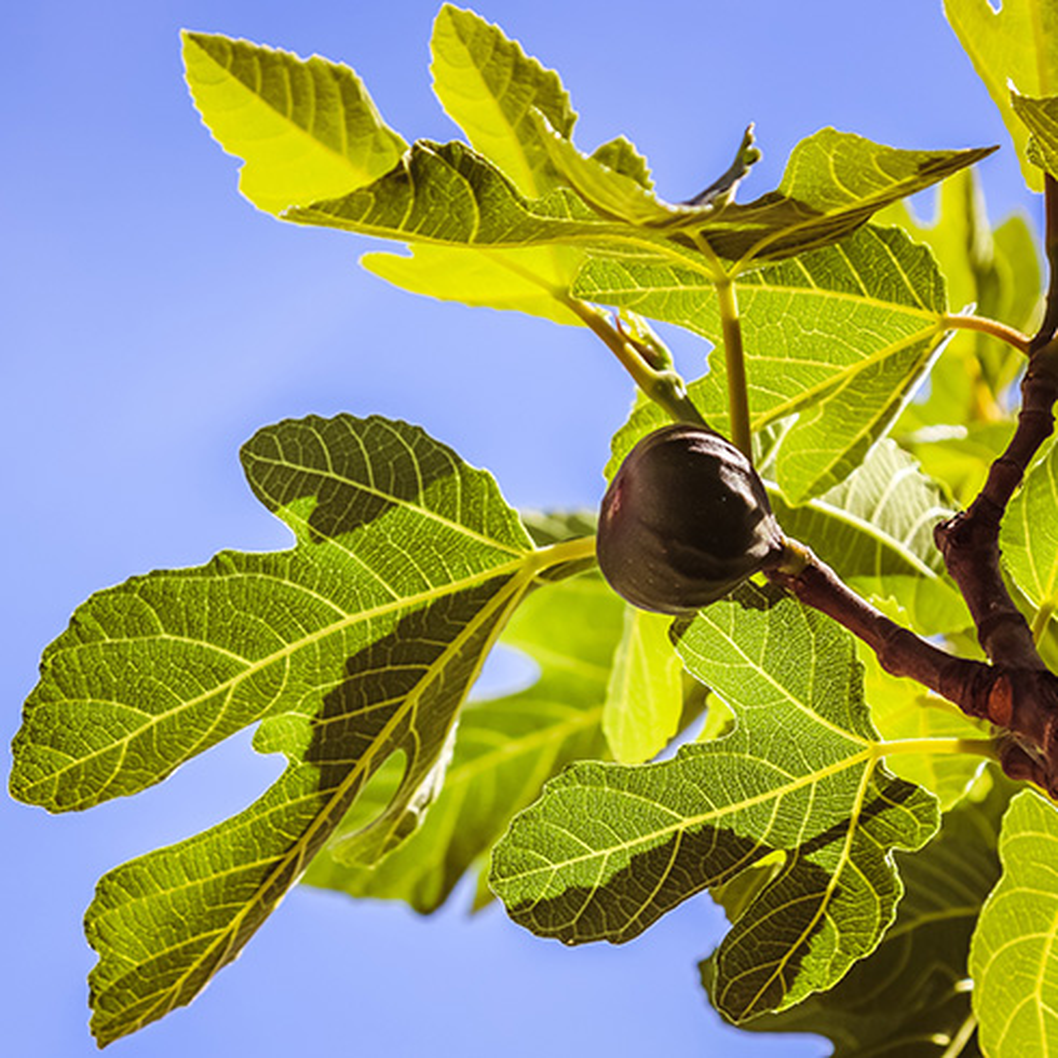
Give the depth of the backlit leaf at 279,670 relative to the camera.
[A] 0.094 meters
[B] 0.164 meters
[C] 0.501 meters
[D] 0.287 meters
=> C
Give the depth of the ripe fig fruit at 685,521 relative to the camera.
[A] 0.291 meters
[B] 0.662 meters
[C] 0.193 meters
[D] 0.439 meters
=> D
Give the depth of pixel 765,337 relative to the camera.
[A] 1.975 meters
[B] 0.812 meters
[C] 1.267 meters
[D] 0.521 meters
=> D
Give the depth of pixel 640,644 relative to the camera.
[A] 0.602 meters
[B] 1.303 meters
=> A
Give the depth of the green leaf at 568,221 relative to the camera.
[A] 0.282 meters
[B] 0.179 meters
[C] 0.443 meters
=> C
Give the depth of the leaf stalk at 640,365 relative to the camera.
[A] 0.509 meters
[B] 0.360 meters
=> A
